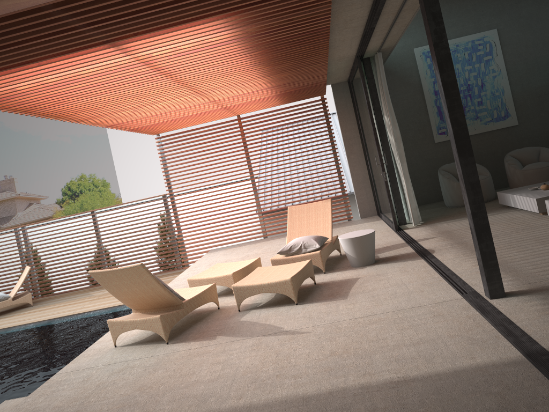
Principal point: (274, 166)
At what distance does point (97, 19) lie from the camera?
351cm

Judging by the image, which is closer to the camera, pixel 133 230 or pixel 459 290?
pixel 459 290

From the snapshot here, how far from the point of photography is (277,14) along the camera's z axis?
4.29 meters

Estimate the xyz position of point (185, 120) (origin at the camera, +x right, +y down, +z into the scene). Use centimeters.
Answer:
(-178, -92, 949)

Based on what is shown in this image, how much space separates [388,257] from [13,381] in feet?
15.4

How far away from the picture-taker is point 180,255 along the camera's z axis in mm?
11528

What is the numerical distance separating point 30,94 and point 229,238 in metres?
6.18

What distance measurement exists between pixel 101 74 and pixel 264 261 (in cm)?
407

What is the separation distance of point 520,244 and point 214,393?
3783 mm

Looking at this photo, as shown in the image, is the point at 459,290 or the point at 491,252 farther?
the point at 459,290

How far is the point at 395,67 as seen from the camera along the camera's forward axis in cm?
1011

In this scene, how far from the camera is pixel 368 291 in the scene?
4.83m

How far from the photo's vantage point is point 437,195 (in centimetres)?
1005

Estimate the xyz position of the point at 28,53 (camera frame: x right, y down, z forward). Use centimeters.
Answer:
(-203, -93, 390)

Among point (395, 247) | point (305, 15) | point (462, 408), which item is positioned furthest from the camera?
point (395, 247)

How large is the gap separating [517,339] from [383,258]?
3112mm

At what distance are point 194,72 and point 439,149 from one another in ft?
20.5

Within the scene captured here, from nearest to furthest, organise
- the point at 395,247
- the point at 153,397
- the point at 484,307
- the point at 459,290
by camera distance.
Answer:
the point at 153,397 → the point at 484,307 → the point at 459,290 → the point at 395,247

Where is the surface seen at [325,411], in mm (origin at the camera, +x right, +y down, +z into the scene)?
(288, 1393, 2690)

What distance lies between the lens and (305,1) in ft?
13.5

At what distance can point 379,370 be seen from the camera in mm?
3040

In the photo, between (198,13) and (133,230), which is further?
(133,230)

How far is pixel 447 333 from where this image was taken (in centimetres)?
337
